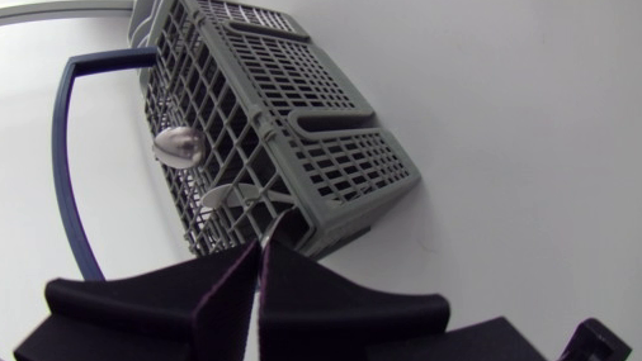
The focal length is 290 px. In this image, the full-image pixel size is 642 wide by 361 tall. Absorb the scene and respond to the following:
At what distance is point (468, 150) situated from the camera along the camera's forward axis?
0.179 metres

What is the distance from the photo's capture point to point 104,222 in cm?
55.4

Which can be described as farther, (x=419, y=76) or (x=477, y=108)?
(x=419, y=76)

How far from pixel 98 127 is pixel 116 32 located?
0.593 metres

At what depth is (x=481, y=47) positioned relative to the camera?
0.156m

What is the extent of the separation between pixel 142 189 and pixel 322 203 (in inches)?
28.30

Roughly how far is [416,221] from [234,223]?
0.137m

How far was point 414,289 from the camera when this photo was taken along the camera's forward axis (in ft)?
0.738

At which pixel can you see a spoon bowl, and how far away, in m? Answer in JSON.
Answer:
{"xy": [175, 146], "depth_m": 0.157}

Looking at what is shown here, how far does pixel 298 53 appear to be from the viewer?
206 mm

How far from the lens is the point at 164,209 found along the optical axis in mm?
658

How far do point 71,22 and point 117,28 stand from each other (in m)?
0.243

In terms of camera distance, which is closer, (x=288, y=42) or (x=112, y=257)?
(x=288, y=42)

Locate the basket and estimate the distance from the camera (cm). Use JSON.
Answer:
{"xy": [302, 115], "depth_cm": 15.7}

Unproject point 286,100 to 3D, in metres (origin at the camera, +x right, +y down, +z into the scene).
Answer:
(-0.019, -0.045, 0.158)

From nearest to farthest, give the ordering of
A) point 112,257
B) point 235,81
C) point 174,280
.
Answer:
point 174,280 < point 235,81 < point 112,257

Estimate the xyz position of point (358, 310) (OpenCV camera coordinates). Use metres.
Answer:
(0.007, 0.022, 0.044)

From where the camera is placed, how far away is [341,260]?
0.275 metres

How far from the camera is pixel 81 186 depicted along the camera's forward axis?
55.2 cm
